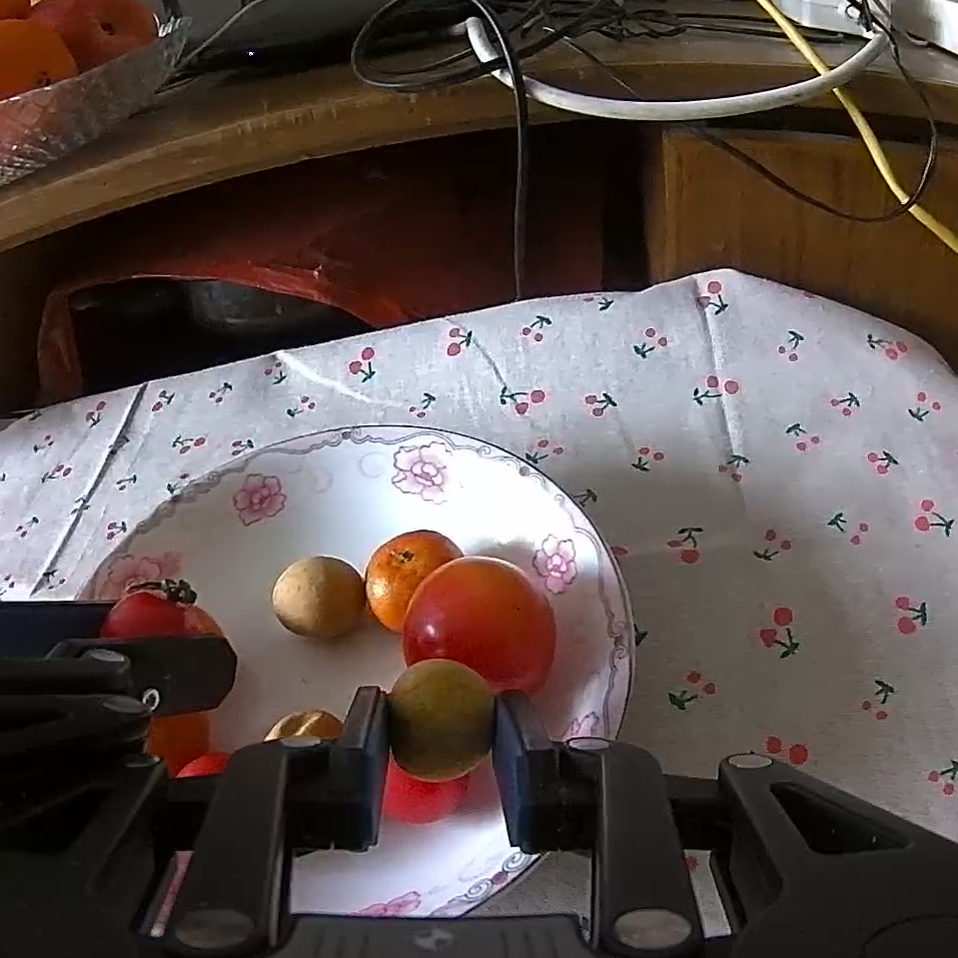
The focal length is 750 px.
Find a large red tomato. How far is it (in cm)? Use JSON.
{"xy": [479, 614], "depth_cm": 18.9}
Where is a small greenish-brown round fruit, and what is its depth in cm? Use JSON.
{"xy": [439, 704], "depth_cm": 13.7}
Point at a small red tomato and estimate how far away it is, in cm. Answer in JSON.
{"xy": [412, 799], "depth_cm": 18.2}
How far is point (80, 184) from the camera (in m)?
0.28
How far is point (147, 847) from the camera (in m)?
0.08
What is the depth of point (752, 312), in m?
0.28
